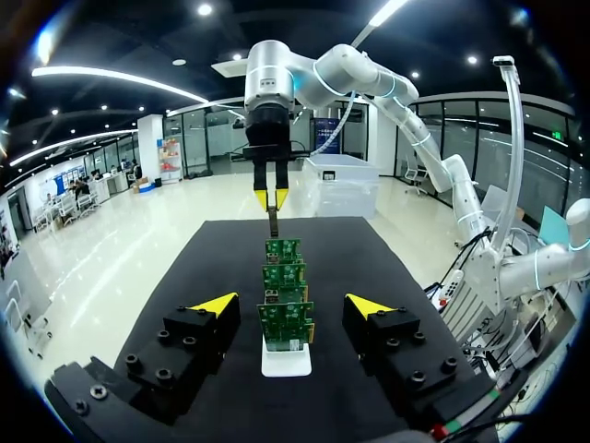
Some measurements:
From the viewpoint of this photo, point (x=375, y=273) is 48cm away.
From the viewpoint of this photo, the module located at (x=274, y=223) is 34cm away.
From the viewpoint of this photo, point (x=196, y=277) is 46cm away.
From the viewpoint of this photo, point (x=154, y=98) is 324cm away.
